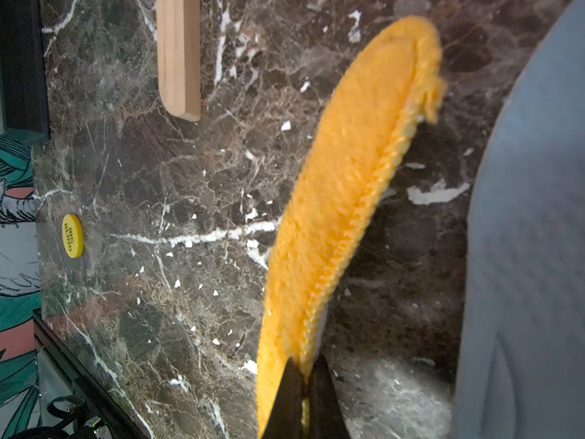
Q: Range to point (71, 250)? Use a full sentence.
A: The estimated depth of point (71, 250) from the camera is 12.1 inches.
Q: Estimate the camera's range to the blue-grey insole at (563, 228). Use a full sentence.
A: In this image, the depth of the blue-grey insole at (563, 228) is roughly 2.8 inches.
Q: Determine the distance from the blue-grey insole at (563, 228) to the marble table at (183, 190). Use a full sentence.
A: The actual distance between the blue-grey insole at (563, 228) and the marble table at (183, 190) is close to 7.9 inches.
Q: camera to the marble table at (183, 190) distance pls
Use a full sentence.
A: From where the picture was taken, the marble table at (183, 190) is about 7.4 inches away.
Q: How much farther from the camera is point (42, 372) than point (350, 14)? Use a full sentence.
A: The depth gap between point (350, 14) and the farther point (42, 372) is 12.7 inches.
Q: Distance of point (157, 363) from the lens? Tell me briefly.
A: Point (157, 363) sits 8.8 inches from the camera.
